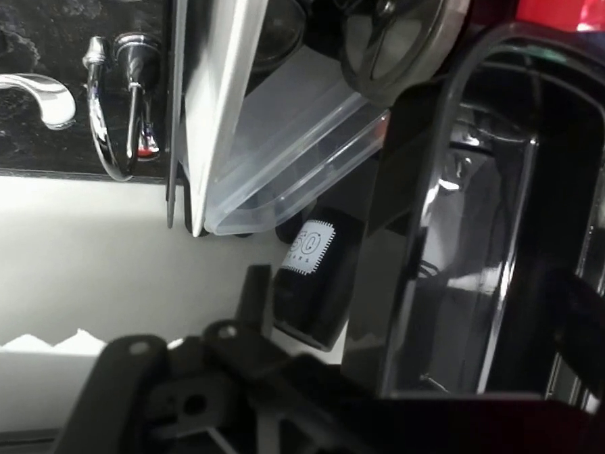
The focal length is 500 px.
Tell me the distance from the viewpoint to pixel [451, 7]. A rough figure will do. 21 cm
distance camera pixel [482, 423]
A rough figure will do. 9 cm
Guess how far pixel [76, 375] is from the lens. A rough figure will do. 27 cm
Could you estimate how far pixel [114, 419] is from the camera? A rough figure will do. 9 cm
